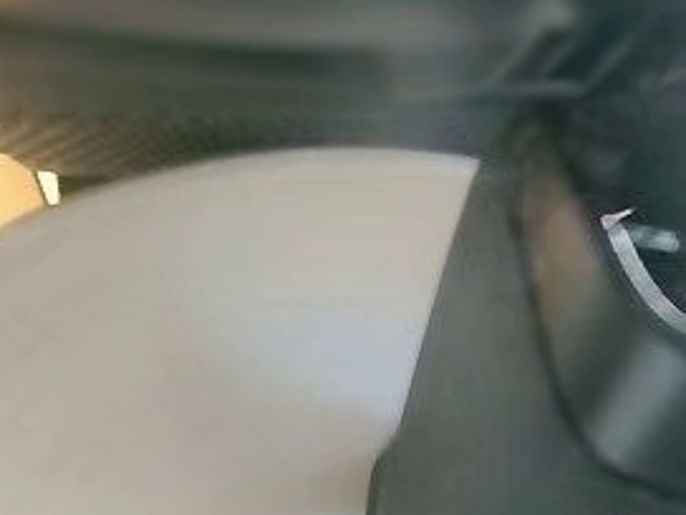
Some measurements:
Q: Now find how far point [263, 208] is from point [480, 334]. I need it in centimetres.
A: 2.2
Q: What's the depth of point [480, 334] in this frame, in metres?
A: 0.067
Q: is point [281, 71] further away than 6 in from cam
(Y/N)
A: N.
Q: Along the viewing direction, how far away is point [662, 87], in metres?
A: 0.064
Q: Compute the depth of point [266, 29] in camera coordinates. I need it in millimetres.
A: 67
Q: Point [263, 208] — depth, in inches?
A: 2.7
